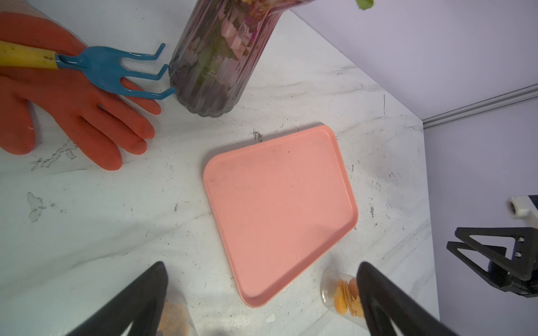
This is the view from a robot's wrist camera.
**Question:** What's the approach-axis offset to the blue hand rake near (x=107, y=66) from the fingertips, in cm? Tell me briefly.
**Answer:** About 18.9 cm, forward only.

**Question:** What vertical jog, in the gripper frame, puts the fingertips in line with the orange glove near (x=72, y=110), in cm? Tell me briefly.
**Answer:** 4.7 cm up.

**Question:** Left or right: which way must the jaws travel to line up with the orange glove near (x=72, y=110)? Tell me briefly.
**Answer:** My answer: left.

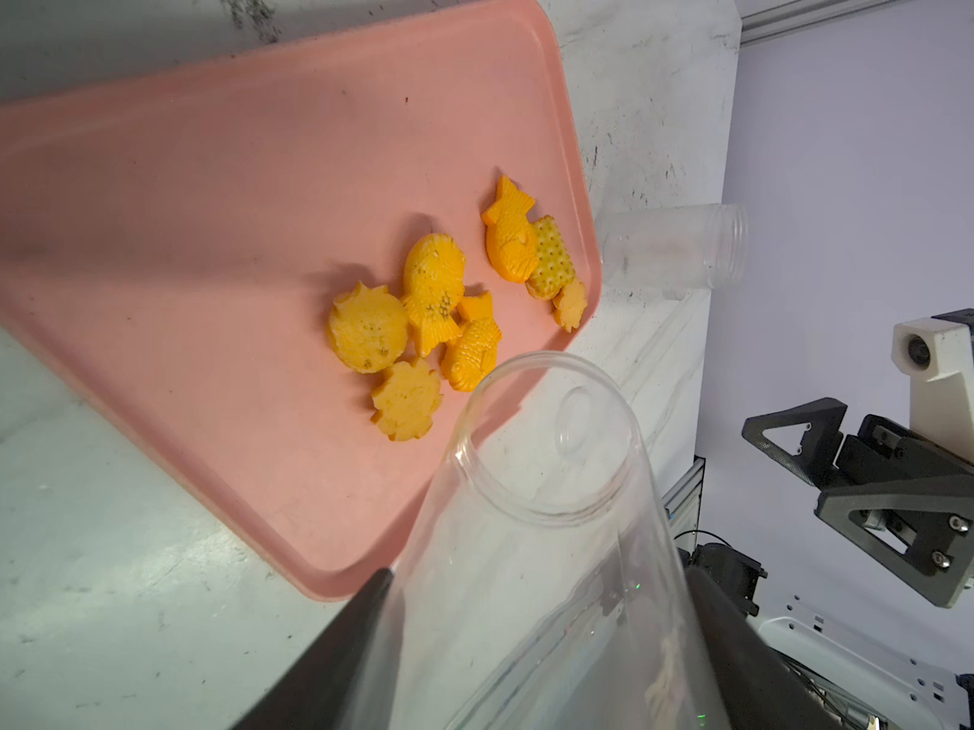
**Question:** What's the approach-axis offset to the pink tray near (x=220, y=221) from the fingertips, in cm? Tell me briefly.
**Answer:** About 10.2 cm, forward only.

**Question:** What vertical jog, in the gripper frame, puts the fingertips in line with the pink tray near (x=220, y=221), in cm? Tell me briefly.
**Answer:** 6.2 cm up.

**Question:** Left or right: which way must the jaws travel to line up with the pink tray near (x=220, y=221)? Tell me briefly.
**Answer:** My answer: left.

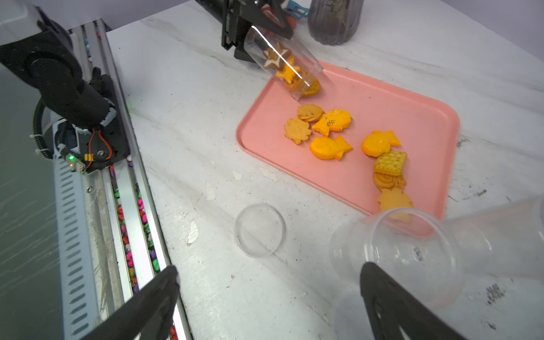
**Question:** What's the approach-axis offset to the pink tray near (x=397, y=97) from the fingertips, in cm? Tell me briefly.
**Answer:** About 28.6 cm, forward only.

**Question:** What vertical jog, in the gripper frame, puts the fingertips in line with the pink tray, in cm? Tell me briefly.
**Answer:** 3.9 cm up.

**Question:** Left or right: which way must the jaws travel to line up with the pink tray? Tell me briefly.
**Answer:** My answer: right.

